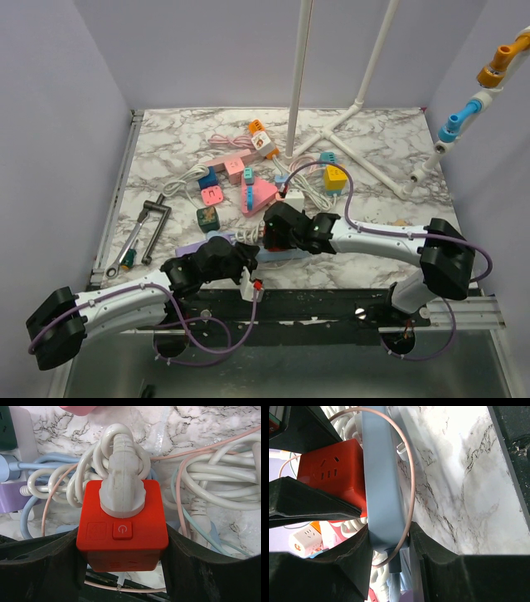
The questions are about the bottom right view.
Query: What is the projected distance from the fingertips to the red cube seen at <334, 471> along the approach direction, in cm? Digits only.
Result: 2.9
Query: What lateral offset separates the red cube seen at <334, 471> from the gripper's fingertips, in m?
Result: left 0.050
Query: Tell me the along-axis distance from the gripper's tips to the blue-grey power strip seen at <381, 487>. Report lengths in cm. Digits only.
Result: 1.3
